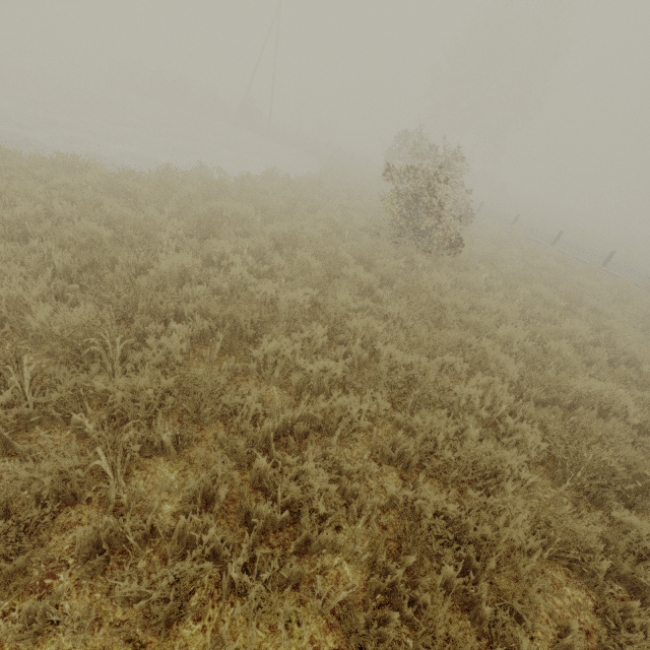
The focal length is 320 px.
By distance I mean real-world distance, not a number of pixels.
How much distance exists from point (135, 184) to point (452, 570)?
9114 mm

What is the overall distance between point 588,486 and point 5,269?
24.5 ft

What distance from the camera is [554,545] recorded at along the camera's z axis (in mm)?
2883

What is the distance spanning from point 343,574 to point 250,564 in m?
0.74

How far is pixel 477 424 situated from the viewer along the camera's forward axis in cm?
409

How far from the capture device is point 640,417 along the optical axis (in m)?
5.06

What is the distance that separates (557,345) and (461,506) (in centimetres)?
421

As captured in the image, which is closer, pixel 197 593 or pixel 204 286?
pixel 197 593

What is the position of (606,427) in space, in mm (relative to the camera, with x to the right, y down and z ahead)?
(3882, 1406, 4477)

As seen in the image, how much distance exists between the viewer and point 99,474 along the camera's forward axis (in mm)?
2529

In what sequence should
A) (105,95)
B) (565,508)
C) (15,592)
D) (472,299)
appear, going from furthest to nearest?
(105,95) → (472,299) → (565,508) → (15,592)

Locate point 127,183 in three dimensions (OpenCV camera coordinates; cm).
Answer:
(-466, -334, 766)

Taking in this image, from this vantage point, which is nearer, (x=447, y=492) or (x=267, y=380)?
(x=447, y=492)

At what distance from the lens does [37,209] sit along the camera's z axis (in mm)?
5391

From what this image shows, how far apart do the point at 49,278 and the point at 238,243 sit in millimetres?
3508

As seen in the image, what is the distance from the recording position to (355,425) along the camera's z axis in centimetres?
344

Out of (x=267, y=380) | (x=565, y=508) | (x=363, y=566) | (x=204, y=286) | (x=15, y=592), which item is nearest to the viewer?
(x=15, y=592)

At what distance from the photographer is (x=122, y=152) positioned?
13180mm

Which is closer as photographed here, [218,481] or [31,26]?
[218,481]

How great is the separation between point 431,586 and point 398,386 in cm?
200

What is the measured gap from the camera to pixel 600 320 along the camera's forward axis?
7.93m
